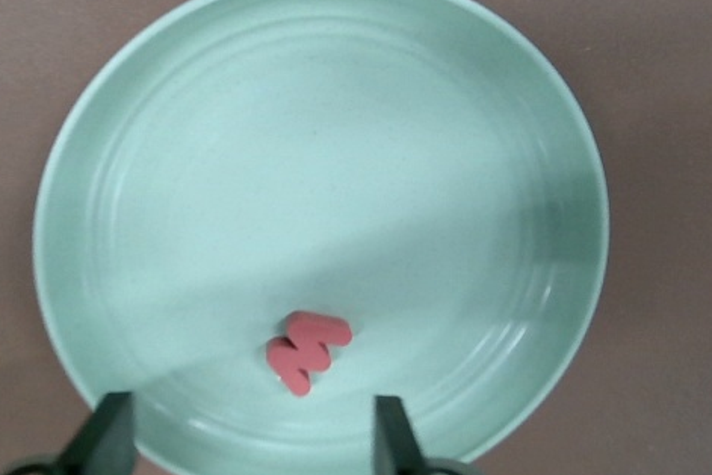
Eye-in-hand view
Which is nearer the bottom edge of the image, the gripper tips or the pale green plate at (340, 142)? the gripper tips
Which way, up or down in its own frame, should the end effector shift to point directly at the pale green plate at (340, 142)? up
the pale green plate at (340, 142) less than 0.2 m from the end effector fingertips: yes
